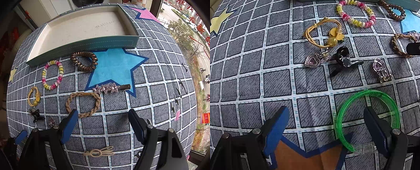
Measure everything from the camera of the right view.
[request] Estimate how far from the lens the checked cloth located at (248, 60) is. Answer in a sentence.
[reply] The distance from the camera to the checked cloth located at (248, 60) comes out to 0.155 m.
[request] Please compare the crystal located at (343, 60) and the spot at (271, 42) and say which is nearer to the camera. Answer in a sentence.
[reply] When the crystal located at (343, 60) and the spot at (271, 42) are compared by distance to the camera, the closer is the crystal located at (343, 60).
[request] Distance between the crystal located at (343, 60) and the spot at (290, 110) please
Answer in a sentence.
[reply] Going straight from the crystal located at (343, 60) to the spot at (290, 110) covers 0.084 m.
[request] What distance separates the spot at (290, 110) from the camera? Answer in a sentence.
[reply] By my estimate, the spot at (290, 110) is 0.132 m from the camera.
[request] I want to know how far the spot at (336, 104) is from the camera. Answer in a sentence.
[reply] From the viewpoint of this photo, the spot at (336, 104) is 0.131 m away.
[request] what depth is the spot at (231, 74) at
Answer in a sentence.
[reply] The spot at (231, 74) lies at roughly 0.151 m from the camera.
